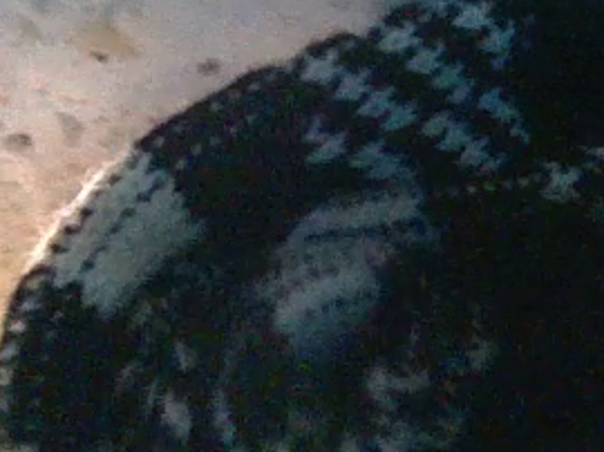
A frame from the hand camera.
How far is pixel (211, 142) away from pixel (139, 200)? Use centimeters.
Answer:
0.8 cm
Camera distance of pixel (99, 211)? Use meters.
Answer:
0.072 m
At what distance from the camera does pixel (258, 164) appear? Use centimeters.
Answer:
7.3 cm
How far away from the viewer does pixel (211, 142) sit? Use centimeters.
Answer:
7.1 cm
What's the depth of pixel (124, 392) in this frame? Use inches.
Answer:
2.9 in
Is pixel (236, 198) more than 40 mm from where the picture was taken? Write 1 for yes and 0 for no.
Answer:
1
